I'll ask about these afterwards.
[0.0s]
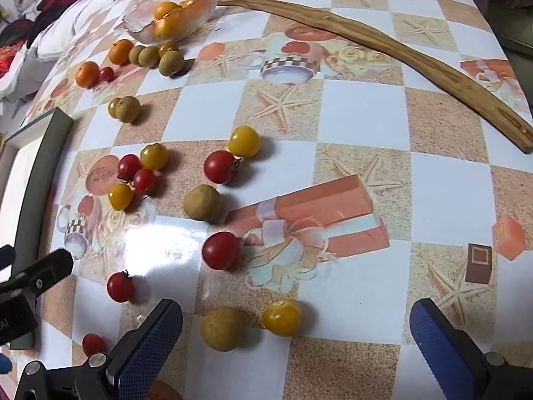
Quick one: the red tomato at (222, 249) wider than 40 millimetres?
No.
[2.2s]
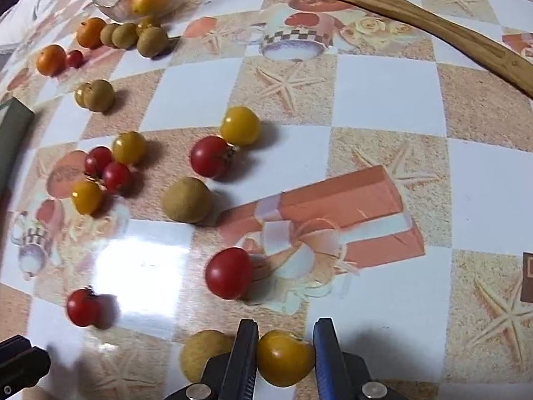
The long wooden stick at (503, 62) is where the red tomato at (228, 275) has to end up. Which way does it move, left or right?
Right.
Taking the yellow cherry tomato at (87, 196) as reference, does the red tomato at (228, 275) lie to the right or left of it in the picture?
Right.
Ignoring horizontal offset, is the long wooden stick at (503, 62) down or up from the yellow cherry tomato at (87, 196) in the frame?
Up.
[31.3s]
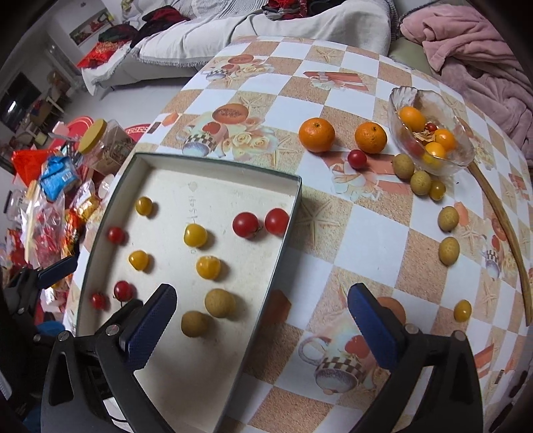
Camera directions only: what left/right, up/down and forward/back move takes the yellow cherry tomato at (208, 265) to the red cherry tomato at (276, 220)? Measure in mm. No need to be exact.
Right: 58 millimetres; up: 38 millimetres; forward: 5 millimetres.
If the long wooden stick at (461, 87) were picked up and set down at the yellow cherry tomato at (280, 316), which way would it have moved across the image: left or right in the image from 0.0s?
Left.
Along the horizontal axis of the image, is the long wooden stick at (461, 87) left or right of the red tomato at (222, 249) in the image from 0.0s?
Right.
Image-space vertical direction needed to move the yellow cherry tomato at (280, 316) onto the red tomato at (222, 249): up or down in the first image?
Up.
